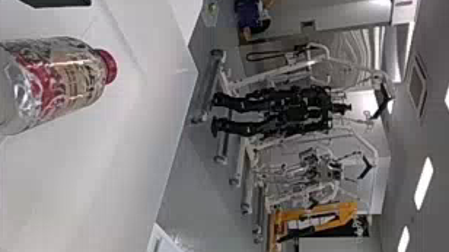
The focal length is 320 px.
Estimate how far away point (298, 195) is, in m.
5.061
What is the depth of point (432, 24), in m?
4.356
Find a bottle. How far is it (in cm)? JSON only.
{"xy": [50, 75], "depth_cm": 23.0}
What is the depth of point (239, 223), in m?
3.926
